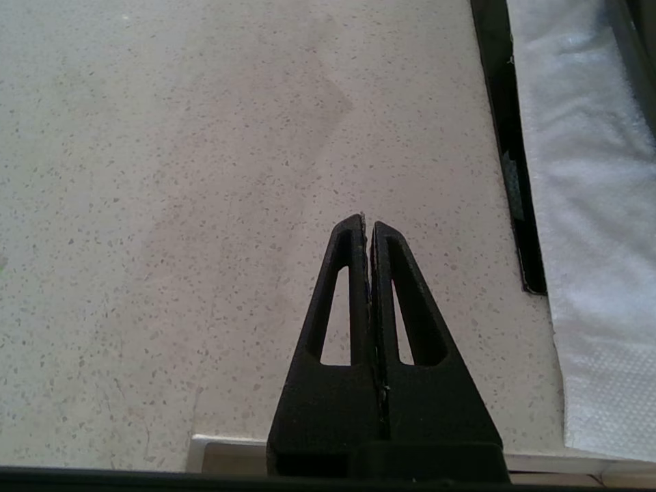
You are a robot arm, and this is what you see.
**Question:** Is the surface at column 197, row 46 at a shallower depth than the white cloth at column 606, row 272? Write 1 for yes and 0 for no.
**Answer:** 0

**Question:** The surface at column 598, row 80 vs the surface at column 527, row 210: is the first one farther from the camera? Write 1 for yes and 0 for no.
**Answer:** 1

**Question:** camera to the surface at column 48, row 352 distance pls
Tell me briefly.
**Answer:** Roughly 0.239 m from the viewpoint.

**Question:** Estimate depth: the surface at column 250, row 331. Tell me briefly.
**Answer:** Depth: 0.250 m.

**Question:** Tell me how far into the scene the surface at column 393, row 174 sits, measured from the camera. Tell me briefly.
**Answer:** Roughly 0.311 m.

